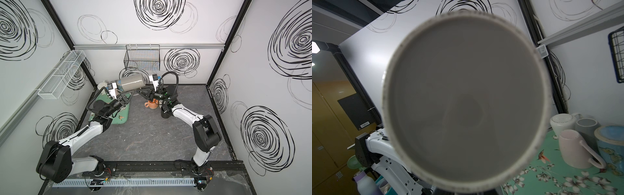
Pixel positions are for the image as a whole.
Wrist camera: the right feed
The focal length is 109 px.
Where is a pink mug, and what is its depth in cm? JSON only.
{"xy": [572, 152], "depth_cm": 36.6}
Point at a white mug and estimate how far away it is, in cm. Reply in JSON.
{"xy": [562, 123], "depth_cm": 46.0}
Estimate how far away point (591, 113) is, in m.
0.491
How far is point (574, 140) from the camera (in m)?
0.358
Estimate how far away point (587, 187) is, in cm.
32.1
